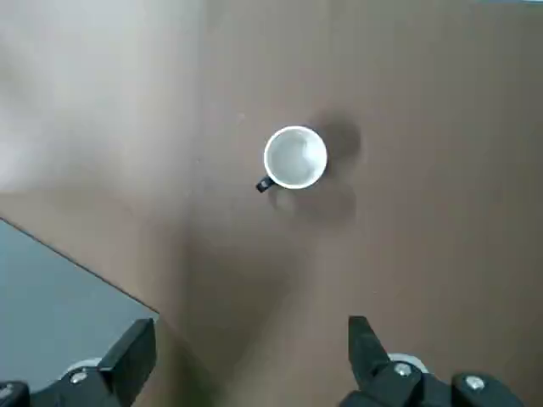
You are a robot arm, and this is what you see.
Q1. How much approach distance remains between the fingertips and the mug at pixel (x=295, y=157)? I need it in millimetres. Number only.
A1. 436

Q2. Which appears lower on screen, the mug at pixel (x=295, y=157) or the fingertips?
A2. the fingertips

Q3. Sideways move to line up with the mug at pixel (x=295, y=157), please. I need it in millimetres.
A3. right 47

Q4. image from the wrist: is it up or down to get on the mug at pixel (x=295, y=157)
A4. up

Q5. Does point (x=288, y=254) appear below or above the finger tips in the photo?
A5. above

